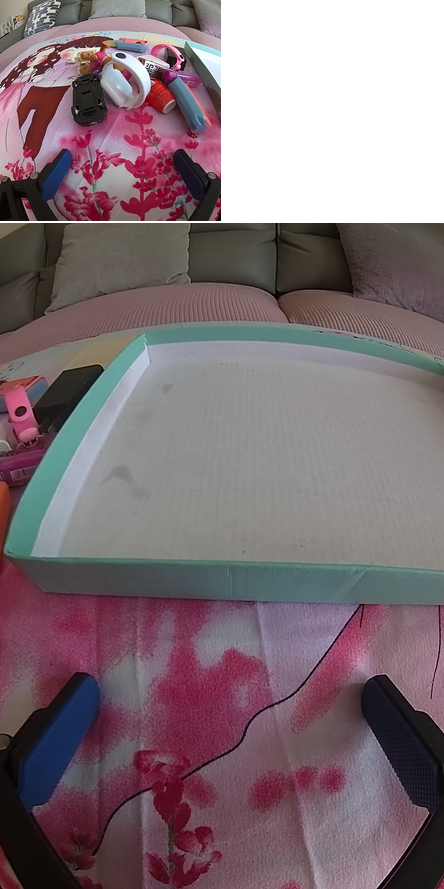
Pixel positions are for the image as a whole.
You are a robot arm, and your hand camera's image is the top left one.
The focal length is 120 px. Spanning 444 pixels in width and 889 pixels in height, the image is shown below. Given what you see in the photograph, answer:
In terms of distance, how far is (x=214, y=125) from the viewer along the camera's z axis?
110 mm

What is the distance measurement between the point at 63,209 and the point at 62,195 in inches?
0.53

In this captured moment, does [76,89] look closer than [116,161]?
No

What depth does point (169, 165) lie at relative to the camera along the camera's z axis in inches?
3.60

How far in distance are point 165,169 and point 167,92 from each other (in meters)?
0.082

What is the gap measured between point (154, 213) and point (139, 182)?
0.031m

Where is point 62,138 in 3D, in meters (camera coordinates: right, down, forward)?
(-0.052, 0.029, 0.119)

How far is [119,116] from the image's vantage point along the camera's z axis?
0.131 meters

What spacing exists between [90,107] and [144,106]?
65mm

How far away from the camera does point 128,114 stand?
0.133 metres

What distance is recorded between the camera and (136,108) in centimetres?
13.8

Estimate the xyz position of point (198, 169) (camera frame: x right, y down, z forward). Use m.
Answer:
(0.062, 0.042, 0.061)

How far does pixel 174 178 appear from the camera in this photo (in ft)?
0.269

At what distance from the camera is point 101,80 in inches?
4.93

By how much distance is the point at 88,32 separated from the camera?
41.6 cm

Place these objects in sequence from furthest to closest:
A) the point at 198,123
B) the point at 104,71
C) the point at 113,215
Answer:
the point at 104,71
the point at 198,123
the point at 113,215

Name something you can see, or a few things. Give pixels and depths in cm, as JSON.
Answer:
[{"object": "pink flowered bedspread", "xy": [122, 138], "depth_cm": 11.4}, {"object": "doll", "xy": [97, 59], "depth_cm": 15.5}, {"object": "upturned black toy car", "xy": [88, 100], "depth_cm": 11.9}, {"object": "red can", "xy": [161, 96], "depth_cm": 12.6}, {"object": "pink watch", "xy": [169, 53], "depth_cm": 18.6}, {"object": "white watch-shaped toy", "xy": [126, 84], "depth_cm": 13.5}]

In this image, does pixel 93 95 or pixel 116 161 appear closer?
pixel 116 161
